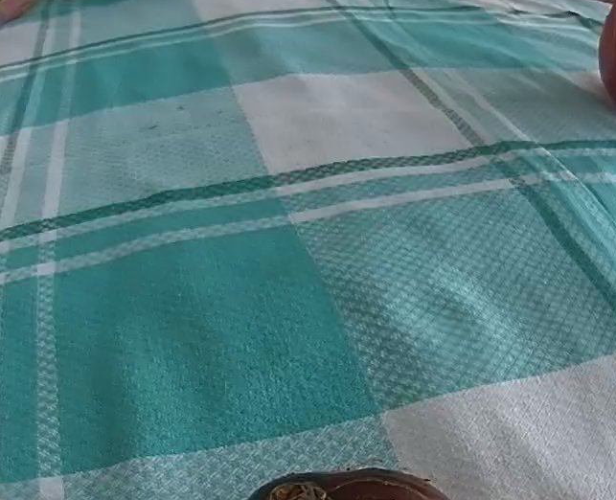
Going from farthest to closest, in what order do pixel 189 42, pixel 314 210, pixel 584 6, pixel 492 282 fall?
pixel 584 6 > pixel 189 42 > pixel 314 210 > pixel 492 282

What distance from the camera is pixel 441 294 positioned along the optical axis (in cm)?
15.7

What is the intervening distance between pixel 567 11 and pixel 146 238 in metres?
0.36

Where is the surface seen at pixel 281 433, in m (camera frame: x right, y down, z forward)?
(-0.006, 0.040, 0.125)

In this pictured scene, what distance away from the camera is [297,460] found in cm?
12.0

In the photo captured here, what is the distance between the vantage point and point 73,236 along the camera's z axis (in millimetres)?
178

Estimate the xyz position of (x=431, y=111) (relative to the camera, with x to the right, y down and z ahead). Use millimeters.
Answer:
(50, -58, 236)

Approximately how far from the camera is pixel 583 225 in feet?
0.60

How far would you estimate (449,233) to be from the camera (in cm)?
17.6

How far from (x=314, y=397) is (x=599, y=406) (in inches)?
2.77

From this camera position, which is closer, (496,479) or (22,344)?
(496,479)

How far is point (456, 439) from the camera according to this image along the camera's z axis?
12.3 centimetres

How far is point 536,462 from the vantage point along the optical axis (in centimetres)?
11.8

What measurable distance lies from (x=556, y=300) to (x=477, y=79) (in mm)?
144

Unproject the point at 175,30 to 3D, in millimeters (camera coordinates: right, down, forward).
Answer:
(-73, -128, 316)

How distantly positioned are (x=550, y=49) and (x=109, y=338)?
29.2 cm

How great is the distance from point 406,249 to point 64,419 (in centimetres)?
10.3

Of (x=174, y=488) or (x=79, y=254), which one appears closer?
(x=174, y=488)

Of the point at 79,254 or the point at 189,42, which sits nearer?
the point at 79,254

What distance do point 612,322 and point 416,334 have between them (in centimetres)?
5.9

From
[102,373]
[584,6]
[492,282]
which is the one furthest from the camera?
[584,6]

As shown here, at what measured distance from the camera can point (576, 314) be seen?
15.2 centimetres

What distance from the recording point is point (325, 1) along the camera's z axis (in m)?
0.35
